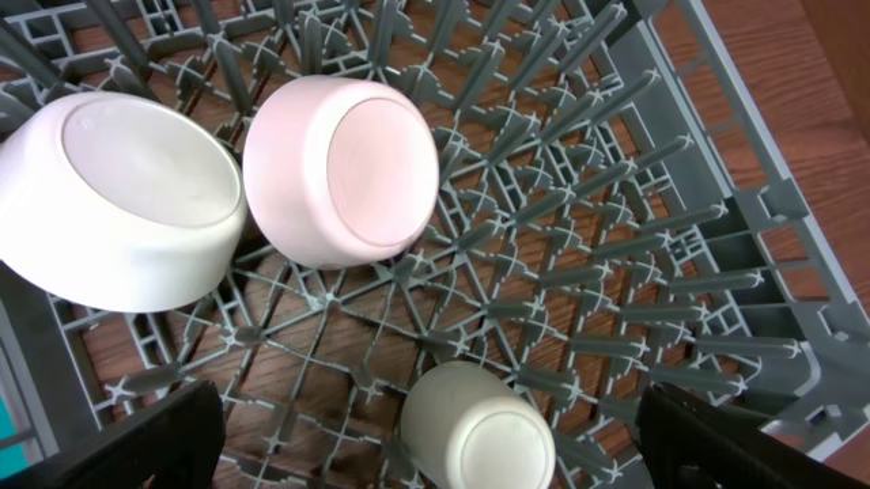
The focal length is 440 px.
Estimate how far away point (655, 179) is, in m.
0.380
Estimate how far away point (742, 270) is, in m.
0.322
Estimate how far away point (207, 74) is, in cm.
31.6
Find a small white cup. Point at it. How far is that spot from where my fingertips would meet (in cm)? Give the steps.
Where the fingertips would meet: pixel (430, 403), depth: about 9.5 cm
Small white cup: pixel (125, 209), depth: about 19.1 cm
Ahead = object depth - fingertip depth = 19.1 - 9.5 = 9.6 cm
Right of the fingertips: about -13.4 cm
Down from the fingertips: about -4.9 cm
Total distance = sqrt(ahead^2 + right^2 + down^2) = sqrt(9.6^2 + (-13.4)^2 + (-4.9)^2) = 17.2 cm
